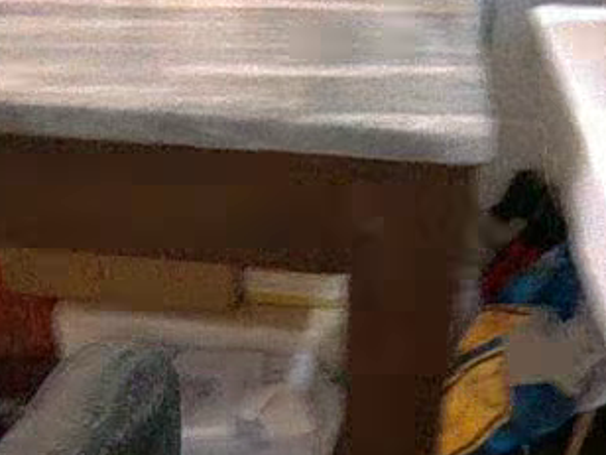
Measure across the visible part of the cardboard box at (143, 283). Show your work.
True size ≈ 29.6 cm
Edges: (3, 272), (240, 292)
Size in pixels = √((240 - 3)² + (292 - 272)²) = 238 px
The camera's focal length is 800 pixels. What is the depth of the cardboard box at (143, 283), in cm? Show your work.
Distance = focal length × true size / size in pixels = 800 × 29.6 / 238 = 99.5 cm
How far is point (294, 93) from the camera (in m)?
0.372
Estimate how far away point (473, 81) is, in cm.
40.0
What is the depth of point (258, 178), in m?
0.391
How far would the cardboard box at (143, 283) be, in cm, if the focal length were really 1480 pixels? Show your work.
Distance = focal length × true size / size in pixels = 1480 × 29.6 / 238 = 184.1 cm
